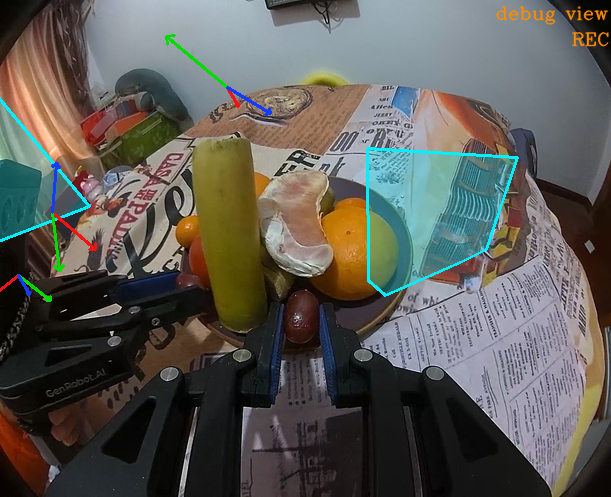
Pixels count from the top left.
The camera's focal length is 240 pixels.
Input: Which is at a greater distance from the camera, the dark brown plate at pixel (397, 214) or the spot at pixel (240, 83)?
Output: The spot at pixel (240, 83)
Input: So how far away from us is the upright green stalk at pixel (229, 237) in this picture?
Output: About 11.4 cm
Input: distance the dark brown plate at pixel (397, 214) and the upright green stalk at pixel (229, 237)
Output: About 14.7 cm
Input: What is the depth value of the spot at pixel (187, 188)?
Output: About 28.6 cm
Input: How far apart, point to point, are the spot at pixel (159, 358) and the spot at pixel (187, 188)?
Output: About 22.0 cm
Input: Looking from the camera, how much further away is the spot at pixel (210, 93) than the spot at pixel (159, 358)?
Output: About 94.1 cm
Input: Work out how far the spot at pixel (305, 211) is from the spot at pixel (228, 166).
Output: About 6.3 cm
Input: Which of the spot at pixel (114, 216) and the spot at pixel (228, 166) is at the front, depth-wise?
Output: The spot at pixel (228, 166)
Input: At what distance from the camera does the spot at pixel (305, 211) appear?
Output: About 15.2 cm
